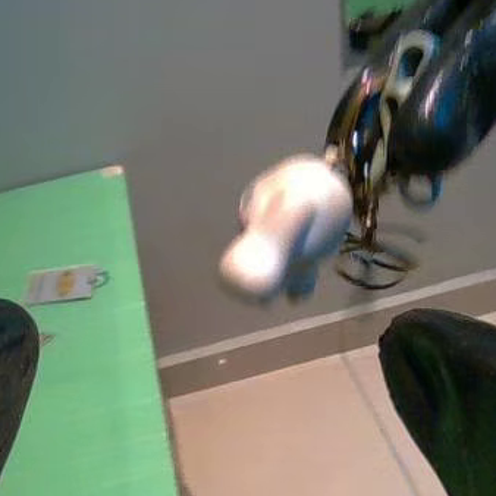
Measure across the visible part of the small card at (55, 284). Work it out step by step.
Physical size: about 7.7 cm
Edge pixels: (28, 288), (98, 280)
Apparent size = sqrt((98 - 28)^2 + (288 - 280)^2) = 70 px
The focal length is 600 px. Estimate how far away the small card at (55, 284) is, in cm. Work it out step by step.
Depth = focal length * physical size / apparent size = 600 * 7.7 / 70 = 66.0 cm
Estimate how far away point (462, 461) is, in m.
0.083
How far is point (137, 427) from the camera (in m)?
0.483
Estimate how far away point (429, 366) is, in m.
0.088
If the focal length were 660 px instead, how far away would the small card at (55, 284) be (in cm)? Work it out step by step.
Depth = focal length * physical size / apparent size = 660 * 7.7 / 70 = 72.6 cm
